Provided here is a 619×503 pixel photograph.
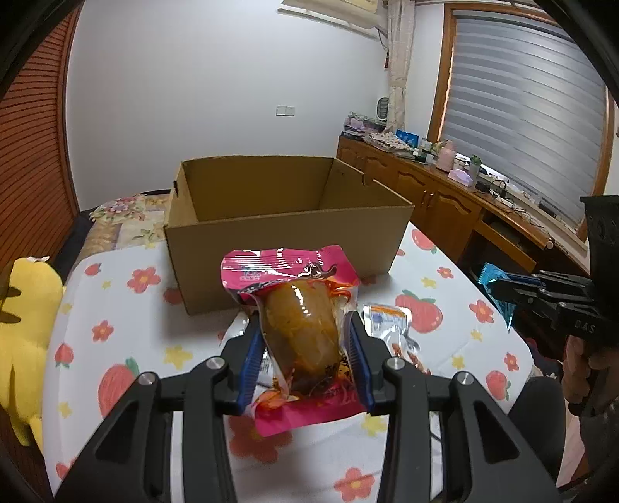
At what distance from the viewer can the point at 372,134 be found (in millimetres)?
1758

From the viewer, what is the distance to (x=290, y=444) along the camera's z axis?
0.512 feet

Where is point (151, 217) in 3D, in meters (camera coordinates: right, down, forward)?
(-0.713, -0.177, 0.910)

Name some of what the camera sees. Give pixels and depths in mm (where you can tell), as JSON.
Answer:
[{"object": "wooden cabinet", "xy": [464, 201], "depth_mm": 1151}, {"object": "yellow plush", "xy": [23, 329]}, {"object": "pink snack pouch", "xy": [298, 310], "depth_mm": 101}, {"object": "open cardboard box", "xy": [286, 228], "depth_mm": 232}]

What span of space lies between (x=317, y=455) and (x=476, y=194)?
1520 mm

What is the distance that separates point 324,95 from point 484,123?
1.414m

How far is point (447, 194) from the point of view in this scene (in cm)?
125.1

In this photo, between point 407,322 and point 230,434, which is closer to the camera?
point 230,434

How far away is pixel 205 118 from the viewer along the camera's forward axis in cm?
154.0

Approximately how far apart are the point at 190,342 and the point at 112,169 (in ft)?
6.678

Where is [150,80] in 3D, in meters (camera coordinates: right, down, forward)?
(-1.187, -1.324, 1.115)

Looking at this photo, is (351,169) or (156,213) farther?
(156,213)

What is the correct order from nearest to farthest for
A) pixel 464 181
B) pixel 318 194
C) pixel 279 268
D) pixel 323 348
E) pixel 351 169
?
pixel 323 348, pixel 279 268, pixel 351 169, pixel 318 194, pixel 464 181

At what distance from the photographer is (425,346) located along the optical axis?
0.260 metres

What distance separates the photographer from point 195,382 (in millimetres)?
64

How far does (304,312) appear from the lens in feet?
0.329

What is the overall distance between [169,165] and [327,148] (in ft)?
4.888

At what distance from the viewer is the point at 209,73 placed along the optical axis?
131.4 centimetres
